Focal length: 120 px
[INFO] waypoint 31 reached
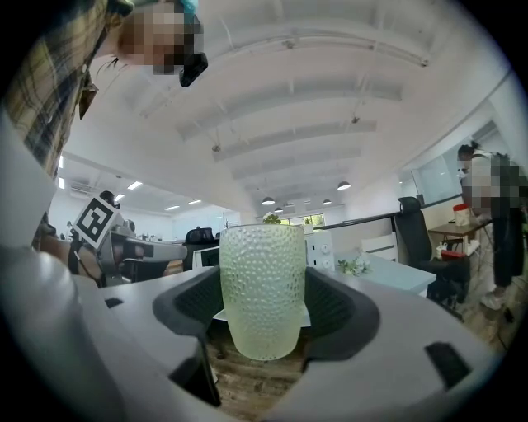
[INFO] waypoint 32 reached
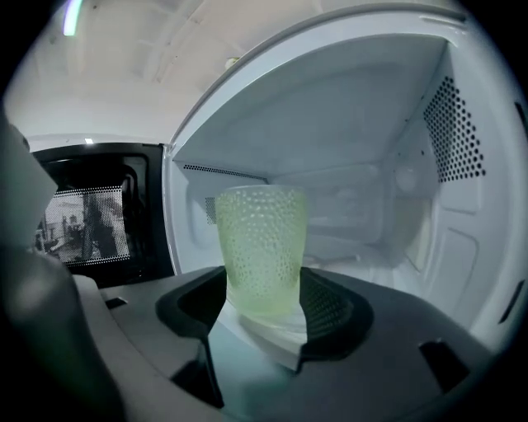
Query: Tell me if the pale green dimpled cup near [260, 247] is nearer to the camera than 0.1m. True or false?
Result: true
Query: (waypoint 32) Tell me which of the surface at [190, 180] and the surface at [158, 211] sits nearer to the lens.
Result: the surface at [158, 211]
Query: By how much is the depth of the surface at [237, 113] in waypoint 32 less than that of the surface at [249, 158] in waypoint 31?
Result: 4.03m
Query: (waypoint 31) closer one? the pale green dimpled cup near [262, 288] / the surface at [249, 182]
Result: the pale green dimpled cup near [262, 288]
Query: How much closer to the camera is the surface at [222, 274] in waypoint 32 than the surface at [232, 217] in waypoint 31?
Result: 5.75m
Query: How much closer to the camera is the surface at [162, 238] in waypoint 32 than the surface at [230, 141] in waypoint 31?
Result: 3.12m
